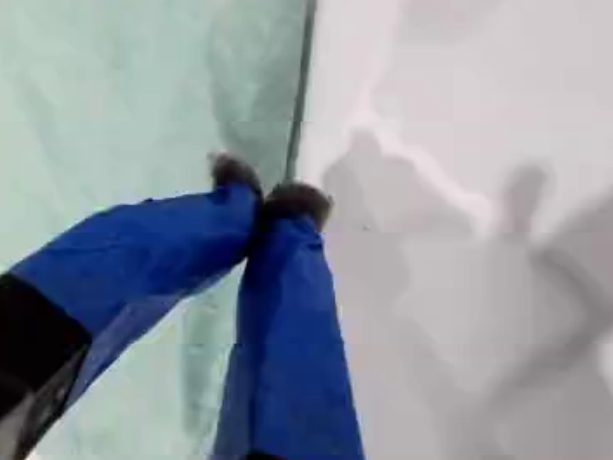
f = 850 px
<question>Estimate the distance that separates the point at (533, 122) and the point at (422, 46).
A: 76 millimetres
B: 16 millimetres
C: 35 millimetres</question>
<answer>C: 35 millimetres</answer>
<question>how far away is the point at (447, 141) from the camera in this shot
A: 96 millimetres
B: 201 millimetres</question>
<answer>B: 201 millimetres</answer>
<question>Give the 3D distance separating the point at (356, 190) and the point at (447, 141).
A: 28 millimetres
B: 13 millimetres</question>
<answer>A: 28 millimetres</answer>
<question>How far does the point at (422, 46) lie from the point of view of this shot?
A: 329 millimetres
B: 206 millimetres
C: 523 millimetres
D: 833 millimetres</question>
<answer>B: 206 millimetres</answer>
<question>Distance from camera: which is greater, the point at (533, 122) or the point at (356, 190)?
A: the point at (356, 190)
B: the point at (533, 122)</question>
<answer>A: the point at (356, 190)</answer>
